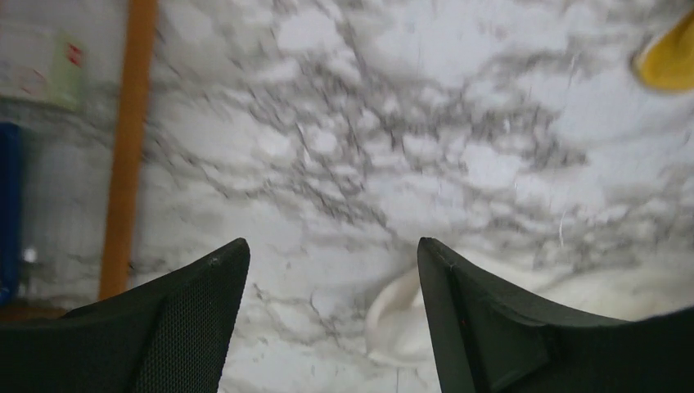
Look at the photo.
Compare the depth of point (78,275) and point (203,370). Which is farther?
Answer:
Point (78,275).
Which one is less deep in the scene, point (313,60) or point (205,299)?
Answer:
Point (205,299) is closest.
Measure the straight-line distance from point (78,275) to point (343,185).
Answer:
It comes to 24.8 cm.
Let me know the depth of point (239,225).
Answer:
Somewhere near 31.9 cm.
